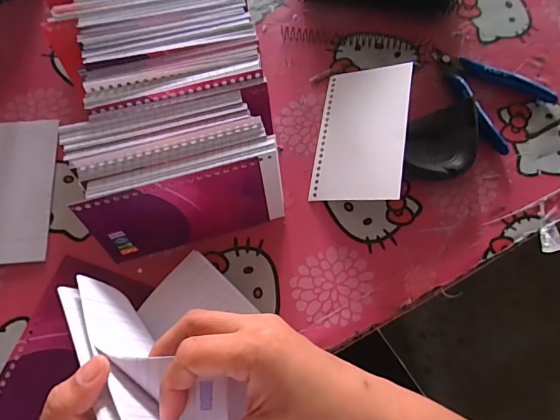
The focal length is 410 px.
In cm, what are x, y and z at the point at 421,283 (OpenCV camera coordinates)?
(11.7, 6.0, 33.3)

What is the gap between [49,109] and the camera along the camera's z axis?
15.17 inches

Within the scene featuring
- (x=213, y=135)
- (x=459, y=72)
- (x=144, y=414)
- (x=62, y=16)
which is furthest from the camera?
(x=459, y=72)

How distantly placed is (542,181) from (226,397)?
326 mm

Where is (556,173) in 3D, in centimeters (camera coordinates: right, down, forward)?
(25.2, -3.3, 36.3)

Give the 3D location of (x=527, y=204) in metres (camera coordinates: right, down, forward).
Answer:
(0.218, -0.005, 0.352)

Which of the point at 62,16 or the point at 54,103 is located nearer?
the point at 62,16

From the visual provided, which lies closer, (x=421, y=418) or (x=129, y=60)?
(x=421, y=418)

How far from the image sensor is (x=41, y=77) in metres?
0.40

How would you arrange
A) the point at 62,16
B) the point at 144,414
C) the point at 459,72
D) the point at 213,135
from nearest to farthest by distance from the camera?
the point at 144,414 < the point at 213,135 < the point at 62,16 < the point at 459,72

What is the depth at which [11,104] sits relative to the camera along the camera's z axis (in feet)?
1.27

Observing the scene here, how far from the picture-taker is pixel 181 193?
293 millimetres

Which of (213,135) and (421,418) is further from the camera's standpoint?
(213,135)

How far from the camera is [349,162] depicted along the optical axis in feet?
1.15

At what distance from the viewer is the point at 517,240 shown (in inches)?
13.57

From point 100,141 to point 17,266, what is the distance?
13.7 cm

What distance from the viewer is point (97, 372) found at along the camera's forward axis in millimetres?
213

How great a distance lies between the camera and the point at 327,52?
0.41m

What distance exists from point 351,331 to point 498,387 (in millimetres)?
1017

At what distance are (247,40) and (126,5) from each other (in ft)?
0.34

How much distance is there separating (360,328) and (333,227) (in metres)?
0.09

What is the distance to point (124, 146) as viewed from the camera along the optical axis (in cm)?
28.9

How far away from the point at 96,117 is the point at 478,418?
1190mm
